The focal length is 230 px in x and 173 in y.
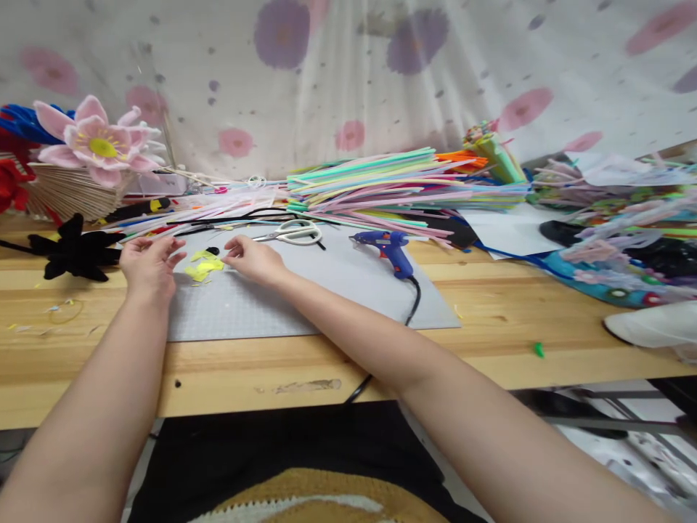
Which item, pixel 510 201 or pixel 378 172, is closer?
pixel 378 172

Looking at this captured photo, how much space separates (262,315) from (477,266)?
42.9 cm

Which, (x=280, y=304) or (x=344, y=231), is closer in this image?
(x=280, y=304)

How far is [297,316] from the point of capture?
0.324 metres

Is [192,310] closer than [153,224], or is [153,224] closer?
[192,310]

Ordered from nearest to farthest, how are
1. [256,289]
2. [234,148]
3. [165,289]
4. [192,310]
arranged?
[165,289], [192,310], [256,289], [234,148]

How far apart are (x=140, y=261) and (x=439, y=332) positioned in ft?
1.386

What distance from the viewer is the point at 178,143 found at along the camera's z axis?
40.8cm

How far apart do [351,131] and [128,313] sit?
0.612 metres

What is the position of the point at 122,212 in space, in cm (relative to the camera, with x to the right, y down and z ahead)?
(-45.1, -13.3, 35.6)

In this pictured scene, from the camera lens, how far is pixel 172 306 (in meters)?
0.273

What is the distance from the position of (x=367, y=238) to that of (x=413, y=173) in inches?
8.55

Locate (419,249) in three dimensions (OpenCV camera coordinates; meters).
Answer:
(0.130, -0.033, 0.529)

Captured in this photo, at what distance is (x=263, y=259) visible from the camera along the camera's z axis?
0.283 m

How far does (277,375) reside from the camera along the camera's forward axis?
264 mm

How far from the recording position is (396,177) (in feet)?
1.675

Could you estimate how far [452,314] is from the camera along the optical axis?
1.380 ft

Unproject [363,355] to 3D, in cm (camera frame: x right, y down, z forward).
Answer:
(1.2, 12.9, 25.4)

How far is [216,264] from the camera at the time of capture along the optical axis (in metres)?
0.342

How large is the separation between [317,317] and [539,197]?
75.1 centimetres

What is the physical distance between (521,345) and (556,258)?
0.919 ft

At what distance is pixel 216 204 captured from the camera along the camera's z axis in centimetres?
43.3

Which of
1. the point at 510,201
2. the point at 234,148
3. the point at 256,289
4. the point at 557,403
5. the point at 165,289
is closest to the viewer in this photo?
the point at 165,289
